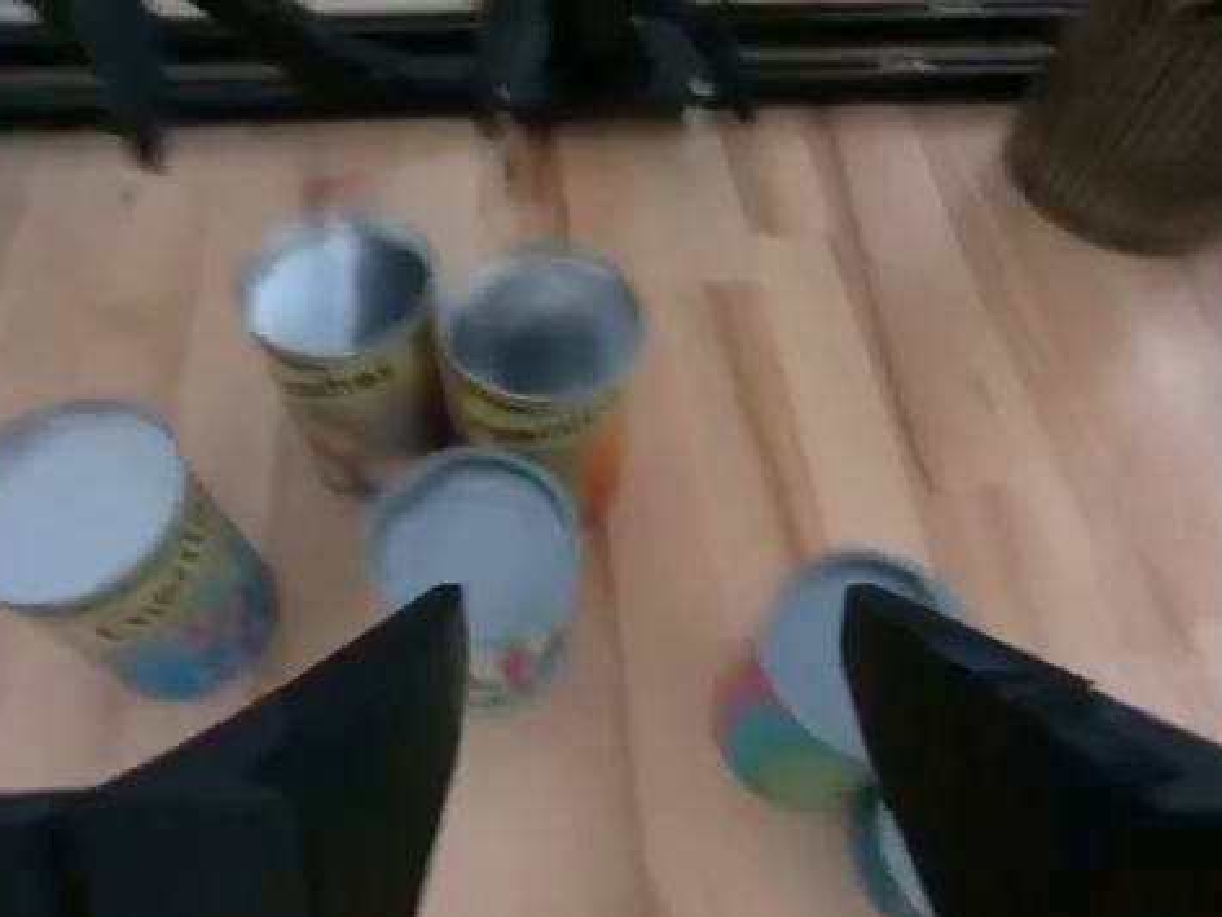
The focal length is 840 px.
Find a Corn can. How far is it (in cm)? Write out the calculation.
Position in the image: (89, 540)
Edge pixels: (64, 637), (177, 451)
Span in the image = √((177 − 64)² + (637 − 451)²) = 218 px
Physical span ≈ 6.2 cm
Distance = focal length × physical span / span in the image = 840 × 6.2 / 218 = 23.9 cm
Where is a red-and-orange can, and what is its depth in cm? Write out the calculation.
Position in the image: (537, 322)
Edge pixels: (440, 364), (622, 393)
Span in the image = √((622 − 440)² + (393 − 364)²) = 184 px
Physical span ≈ 5.9 cm
Distance = focal length × physical span / span in the image = 840 × 5.9 / 184 = 26.9 cm
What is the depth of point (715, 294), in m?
0.419
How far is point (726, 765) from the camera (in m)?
0.306
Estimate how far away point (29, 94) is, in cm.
45.1
